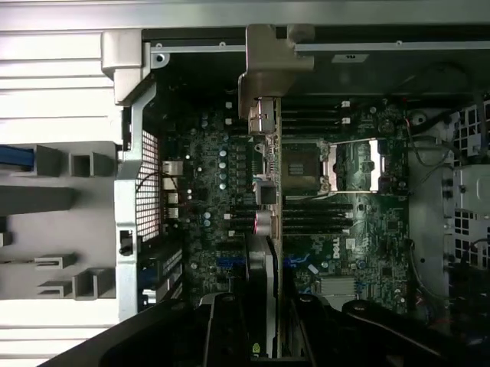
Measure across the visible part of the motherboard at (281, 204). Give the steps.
True size ≈ 30.4 cm
Edge pixels: (165, 204), (408, 206)
Size in the image = √((408 − 165)² + (206 − 204)²) = 243 px
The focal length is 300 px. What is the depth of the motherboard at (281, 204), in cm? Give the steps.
Distance = focal length × true size ÷ size in the image = 300 × 30.4 ÷ 243 = 37.5 cm
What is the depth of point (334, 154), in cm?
36.9
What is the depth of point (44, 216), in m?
0.399
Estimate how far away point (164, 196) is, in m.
0.363
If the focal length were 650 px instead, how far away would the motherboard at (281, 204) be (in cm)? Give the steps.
Distance = focal length × true size ÷ size in the image = 650 × 30.4 ÷ 243 = 81.3 cm
